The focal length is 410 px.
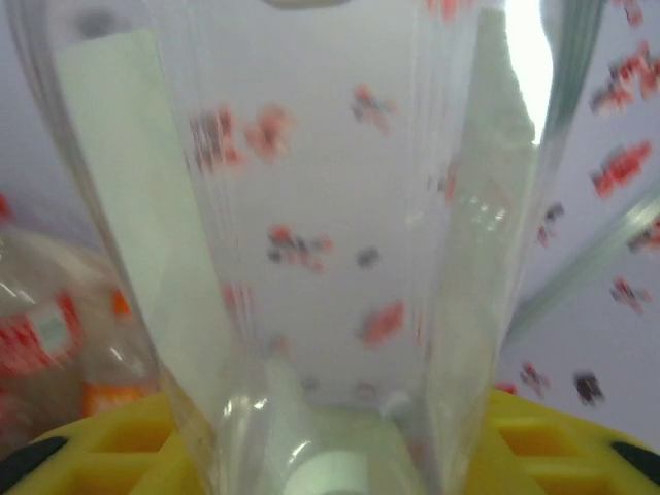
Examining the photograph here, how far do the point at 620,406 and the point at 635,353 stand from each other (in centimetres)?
10.0

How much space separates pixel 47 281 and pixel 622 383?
34.56 inches

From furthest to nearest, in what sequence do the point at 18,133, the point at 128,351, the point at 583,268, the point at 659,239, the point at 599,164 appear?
the point at 583,268
the point at 659,239
the point at 599,164
the point at 18,133
the point at 128,351

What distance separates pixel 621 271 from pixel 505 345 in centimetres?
27.6

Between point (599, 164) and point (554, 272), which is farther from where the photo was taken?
point (554, 272)

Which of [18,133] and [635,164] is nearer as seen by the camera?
[18,133]

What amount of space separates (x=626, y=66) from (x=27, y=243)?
789 millimetres

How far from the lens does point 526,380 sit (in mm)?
847

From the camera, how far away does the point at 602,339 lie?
0.771 m

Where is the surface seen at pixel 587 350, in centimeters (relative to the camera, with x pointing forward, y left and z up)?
(78.3, -50.2, -20.1)

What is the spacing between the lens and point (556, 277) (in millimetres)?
854

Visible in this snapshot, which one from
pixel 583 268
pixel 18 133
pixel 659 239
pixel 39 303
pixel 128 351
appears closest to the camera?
pixel 39 303

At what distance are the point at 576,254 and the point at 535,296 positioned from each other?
121 mm

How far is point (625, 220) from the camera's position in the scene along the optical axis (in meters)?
0.792

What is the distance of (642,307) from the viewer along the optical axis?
0.742 meters

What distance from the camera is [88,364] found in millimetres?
319

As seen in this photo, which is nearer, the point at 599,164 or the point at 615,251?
the point at 599,164

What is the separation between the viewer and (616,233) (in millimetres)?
804

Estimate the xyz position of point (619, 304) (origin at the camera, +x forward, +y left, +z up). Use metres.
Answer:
(0.772, -0.557, -0.111)

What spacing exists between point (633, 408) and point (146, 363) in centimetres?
79.2

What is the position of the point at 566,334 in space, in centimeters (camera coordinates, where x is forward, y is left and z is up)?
(82.2, -48.4, -17.9)

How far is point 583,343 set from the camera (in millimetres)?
793

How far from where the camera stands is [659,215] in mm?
772
